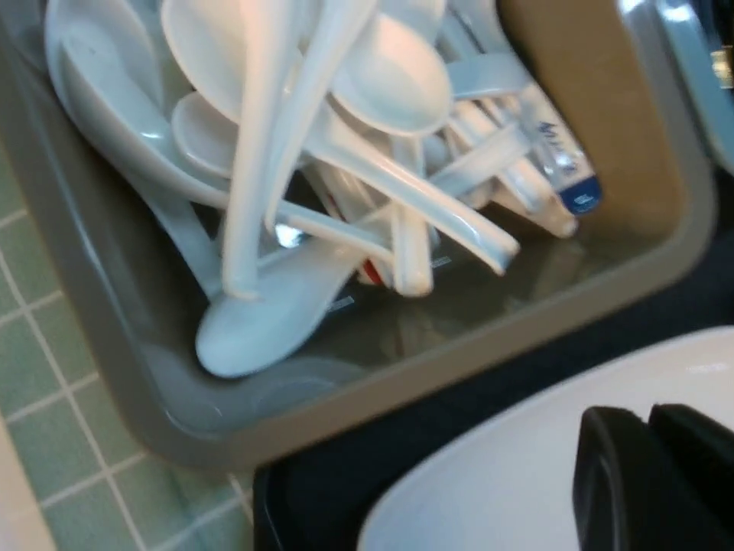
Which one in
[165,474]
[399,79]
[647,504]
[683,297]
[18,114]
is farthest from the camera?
[683,297]

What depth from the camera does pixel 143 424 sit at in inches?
8.33

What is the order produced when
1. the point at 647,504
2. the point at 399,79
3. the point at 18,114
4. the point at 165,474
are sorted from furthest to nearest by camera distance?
the point at 165,474 → the point at 399,79 → the point at 18,114 → the point at 647,504

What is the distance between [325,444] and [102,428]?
0.093m

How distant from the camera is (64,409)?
0.942ft

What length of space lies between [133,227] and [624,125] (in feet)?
0.618

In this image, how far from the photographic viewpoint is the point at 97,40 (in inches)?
9.33

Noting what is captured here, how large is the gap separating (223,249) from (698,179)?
178mm

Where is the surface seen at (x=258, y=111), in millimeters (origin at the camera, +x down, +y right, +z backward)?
(-55, -36, -232)

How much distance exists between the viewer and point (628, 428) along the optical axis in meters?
0.106

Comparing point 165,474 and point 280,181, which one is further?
point 165,474

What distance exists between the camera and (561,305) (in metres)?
0.235

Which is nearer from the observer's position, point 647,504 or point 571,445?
point 647,504

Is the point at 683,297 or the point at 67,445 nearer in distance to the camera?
the point at 67,445

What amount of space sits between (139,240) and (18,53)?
0.235 feet

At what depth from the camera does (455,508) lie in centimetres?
31.0

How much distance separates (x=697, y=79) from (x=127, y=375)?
216mm

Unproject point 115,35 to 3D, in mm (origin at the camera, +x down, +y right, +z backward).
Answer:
(-83, -87, -242)

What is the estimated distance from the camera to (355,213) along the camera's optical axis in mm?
270

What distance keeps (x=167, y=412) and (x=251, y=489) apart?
0.322 feet

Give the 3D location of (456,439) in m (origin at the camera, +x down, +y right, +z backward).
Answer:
(0.075, 0.041, -0.314)

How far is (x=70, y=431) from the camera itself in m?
0.287

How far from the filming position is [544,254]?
0.940ft
